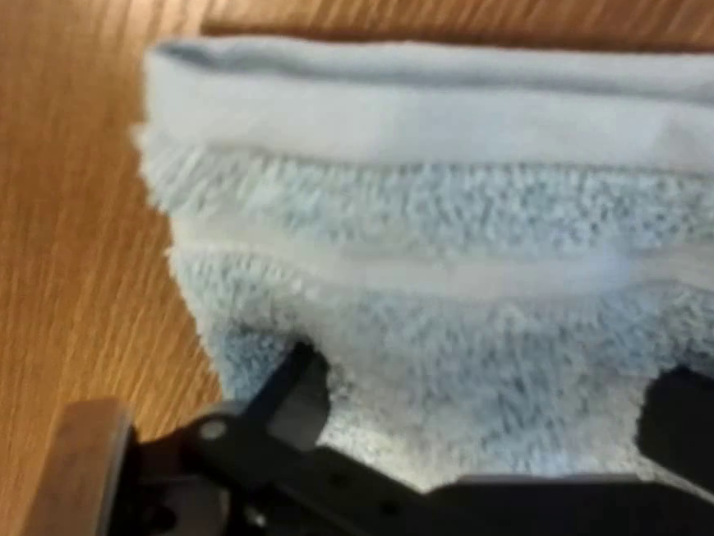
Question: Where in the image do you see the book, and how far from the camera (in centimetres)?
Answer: Not visible

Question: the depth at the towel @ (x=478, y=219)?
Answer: 11.9 cm

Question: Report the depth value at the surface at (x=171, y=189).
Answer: 13.1 cm

